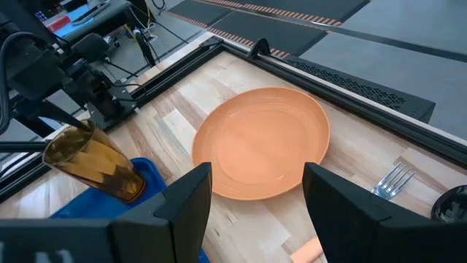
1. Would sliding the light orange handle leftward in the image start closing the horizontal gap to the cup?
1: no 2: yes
2
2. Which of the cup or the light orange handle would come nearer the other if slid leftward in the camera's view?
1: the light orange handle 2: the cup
1
